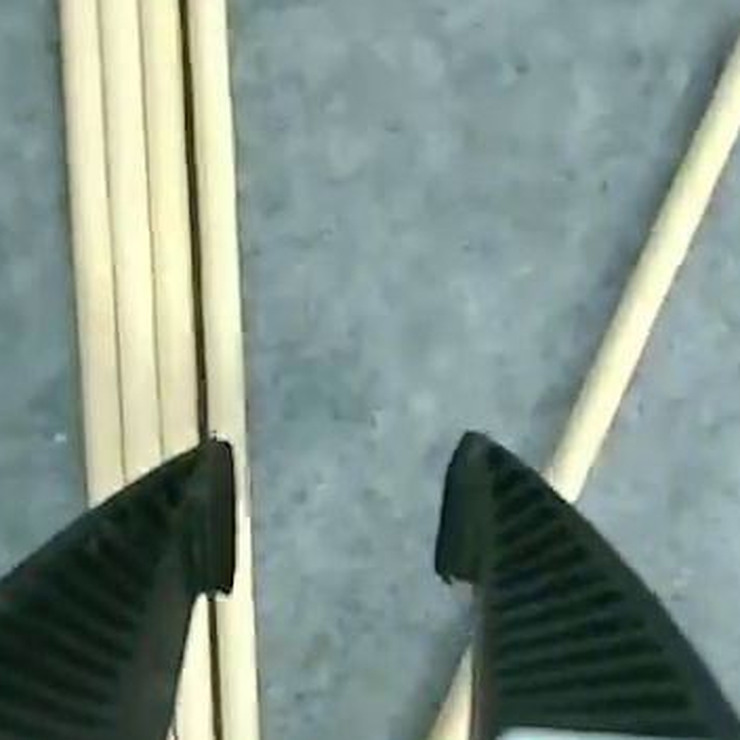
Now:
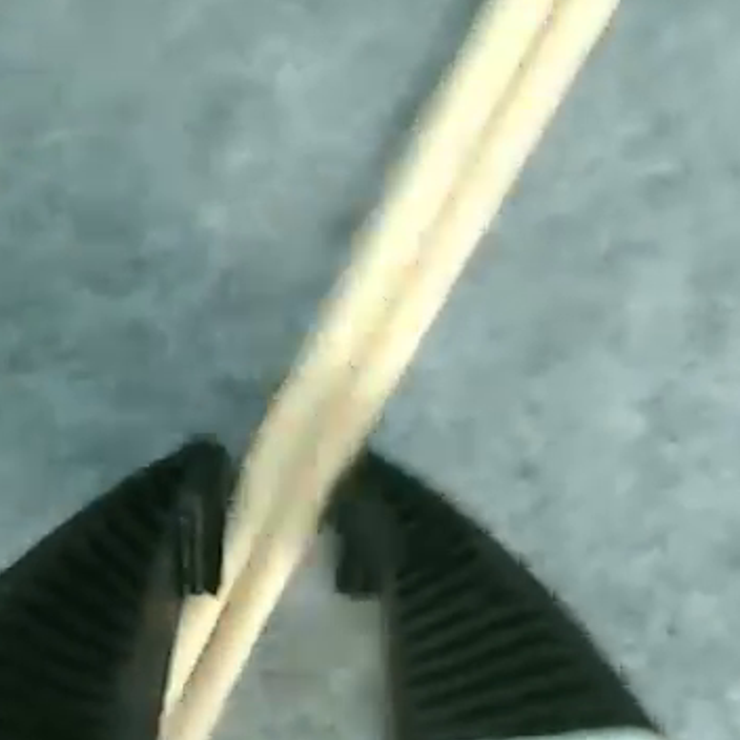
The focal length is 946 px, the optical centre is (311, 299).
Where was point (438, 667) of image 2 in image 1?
on the gripper
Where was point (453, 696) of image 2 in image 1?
on the gripper
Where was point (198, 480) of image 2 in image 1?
on the gripper
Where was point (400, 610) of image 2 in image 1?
on the gripper
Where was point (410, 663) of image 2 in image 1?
on the gripper
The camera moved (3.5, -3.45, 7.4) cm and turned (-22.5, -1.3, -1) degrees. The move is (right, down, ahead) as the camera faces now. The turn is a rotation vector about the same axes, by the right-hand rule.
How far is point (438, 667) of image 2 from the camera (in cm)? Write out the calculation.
Same point in image 1: it moves with the camera, so can't triangulate
Depth by eye ≈ 8.9 cm
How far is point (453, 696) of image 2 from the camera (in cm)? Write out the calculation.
Same point in image 1: it moves with the camera, so can't triangulate
Depth by eye ≈ 8.5 cm
